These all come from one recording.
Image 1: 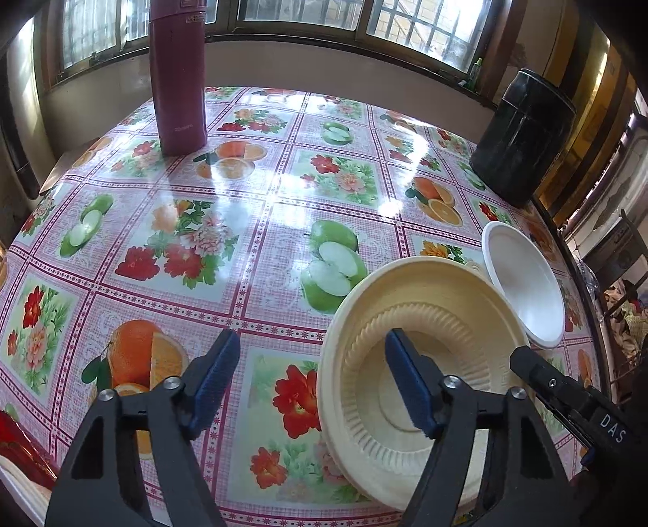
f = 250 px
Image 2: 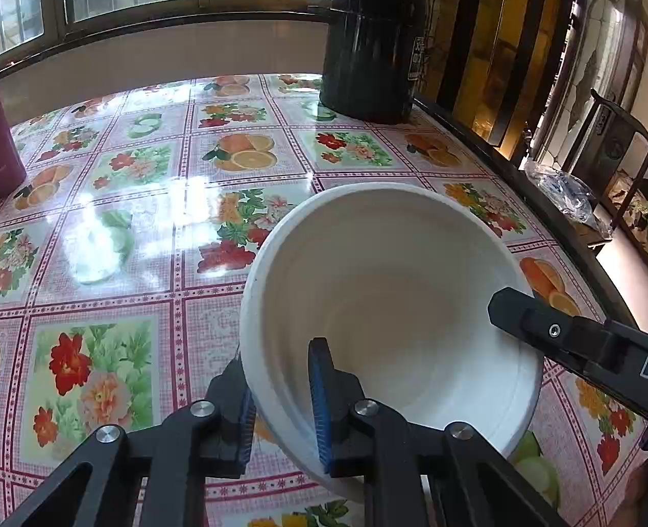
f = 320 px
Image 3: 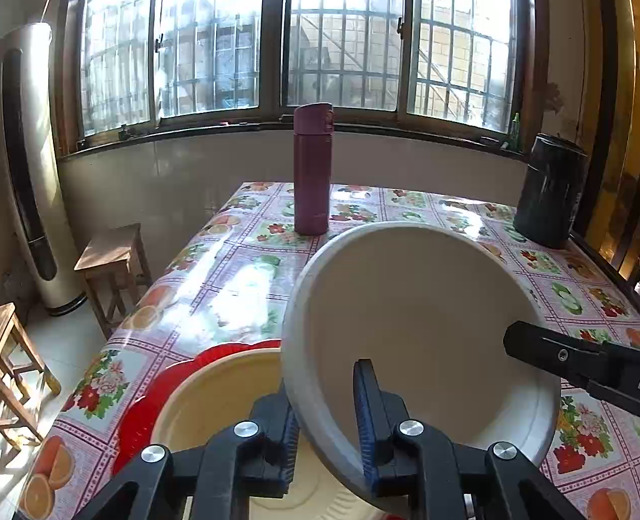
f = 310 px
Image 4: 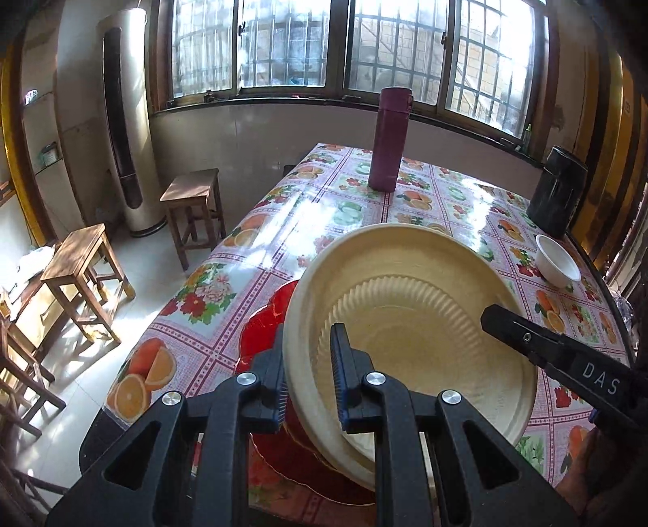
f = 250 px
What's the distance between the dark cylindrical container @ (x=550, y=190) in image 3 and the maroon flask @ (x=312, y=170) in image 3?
Just about 51.3 cm.
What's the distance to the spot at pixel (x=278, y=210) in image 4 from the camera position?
It's roughly 38.8 cm from the lens.
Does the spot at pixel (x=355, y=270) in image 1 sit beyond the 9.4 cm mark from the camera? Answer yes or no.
yes
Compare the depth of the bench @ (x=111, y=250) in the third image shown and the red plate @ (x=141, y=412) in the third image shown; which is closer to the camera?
That's the red plate.
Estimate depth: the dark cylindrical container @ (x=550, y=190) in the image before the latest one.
53.1 cm from the camera.
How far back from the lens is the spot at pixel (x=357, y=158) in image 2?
The depth is 34.7 cm.
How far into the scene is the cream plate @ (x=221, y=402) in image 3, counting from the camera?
18.3 cm from the camera.
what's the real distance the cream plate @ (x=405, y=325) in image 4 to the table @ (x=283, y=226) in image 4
I get 25.3 cm.
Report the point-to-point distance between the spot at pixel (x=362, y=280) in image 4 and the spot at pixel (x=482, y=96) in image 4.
I'd say 177.7 cm.
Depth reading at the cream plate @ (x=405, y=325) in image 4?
Somewhere near 14.2 cm.
